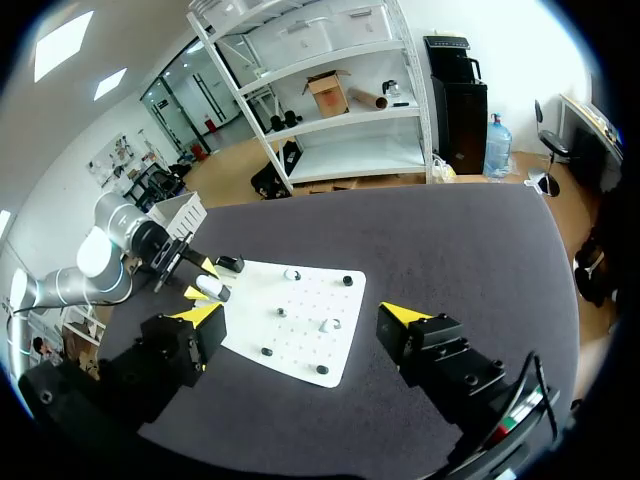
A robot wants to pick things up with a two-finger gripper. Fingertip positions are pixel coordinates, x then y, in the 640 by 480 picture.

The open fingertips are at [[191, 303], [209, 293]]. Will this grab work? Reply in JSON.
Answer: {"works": true}

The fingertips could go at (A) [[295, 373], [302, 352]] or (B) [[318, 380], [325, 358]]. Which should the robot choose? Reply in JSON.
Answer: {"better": "B", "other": "misses"}

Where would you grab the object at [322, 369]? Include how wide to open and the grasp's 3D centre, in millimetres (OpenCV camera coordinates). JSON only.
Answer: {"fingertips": [[317, 381], [327, 357]], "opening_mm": 33, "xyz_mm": [18, 162, 212]}

